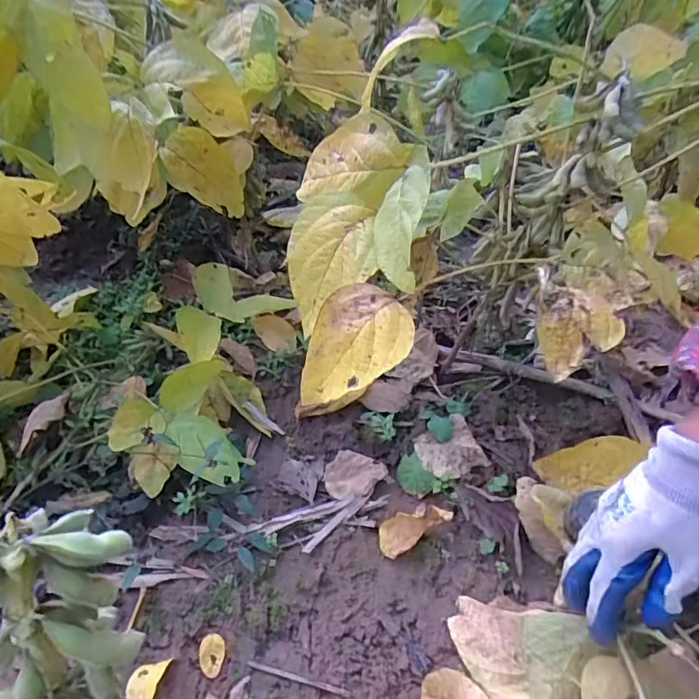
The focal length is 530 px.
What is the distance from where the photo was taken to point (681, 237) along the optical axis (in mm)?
731

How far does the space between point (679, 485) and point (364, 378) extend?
0.742 ft

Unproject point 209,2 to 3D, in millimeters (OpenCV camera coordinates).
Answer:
(-198, -490, 746)

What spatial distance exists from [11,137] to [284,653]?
0.932 m

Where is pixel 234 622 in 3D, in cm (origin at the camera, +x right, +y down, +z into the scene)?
(-11.4, 27.0, 52.2)

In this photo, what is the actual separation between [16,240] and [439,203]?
427mm

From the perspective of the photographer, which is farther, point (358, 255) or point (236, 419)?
point (236, 419)

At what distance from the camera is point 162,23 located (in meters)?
0.650

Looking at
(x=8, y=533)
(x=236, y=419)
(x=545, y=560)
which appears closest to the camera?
(x=8, y=533)

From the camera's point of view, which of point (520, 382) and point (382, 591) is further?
point (520, 382)

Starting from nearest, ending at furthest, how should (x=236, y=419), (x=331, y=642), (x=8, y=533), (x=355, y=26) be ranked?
(x=8, y=533) → (x=331, y=642) → (x=236, y=419) → (x=355, y=26)

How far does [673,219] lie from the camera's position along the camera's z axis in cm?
71.0

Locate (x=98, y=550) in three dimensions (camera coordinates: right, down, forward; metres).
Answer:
(-0.099, 0.079, 0.208)

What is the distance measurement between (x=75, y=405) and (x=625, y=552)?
62.1 centimetres

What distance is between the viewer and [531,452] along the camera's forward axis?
61.7cm

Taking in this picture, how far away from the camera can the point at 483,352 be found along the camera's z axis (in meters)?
0.848

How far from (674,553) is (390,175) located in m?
0.358

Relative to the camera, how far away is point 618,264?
504 mm

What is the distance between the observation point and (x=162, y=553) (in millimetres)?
586

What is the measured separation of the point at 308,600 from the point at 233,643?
8.1 cm

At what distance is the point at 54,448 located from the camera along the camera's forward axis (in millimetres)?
634

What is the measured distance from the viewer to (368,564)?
57.2 cm

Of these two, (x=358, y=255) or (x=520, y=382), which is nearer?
(x=358, y=255)
